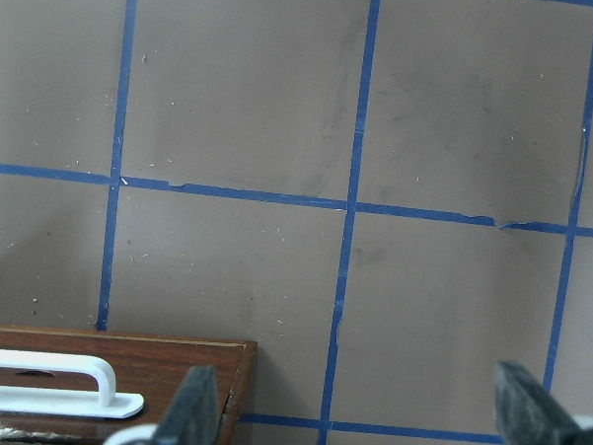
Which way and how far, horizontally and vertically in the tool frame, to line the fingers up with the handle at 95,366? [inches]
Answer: 7.3 inches to the left / 3.3 inches down
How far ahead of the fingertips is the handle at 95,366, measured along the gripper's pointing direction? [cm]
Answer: around 18.2 centimetres
